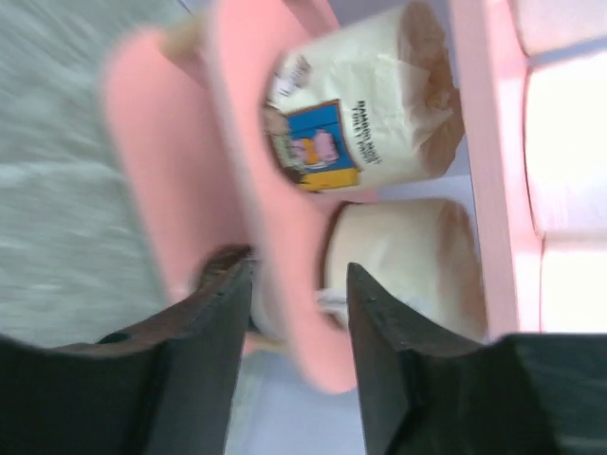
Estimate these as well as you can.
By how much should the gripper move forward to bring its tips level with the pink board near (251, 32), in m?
0.207 m
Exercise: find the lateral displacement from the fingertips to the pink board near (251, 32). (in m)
0.041 m to the left
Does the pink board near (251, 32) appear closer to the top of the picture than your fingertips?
yes
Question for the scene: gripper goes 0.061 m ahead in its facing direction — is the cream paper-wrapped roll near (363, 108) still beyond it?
yes
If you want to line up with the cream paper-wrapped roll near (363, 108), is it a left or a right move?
right
